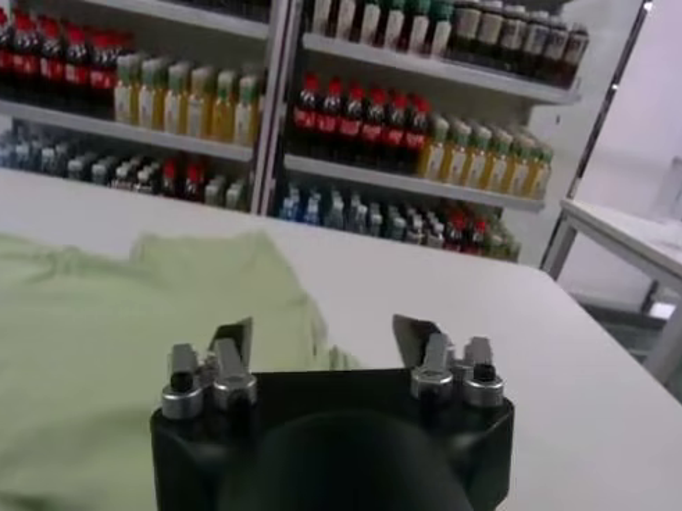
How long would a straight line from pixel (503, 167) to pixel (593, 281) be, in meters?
Around 1.3m.
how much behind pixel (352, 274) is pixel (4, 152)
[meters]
Around 0.8m.
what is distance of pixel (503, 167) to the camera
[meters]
Around 1.5m.
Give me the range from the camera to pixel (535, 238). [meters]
Around 1.8m.
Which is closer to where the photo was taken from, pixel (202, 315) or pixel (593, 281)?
Pixel (202, 315).
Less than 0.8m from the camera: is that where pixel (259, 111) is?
No.
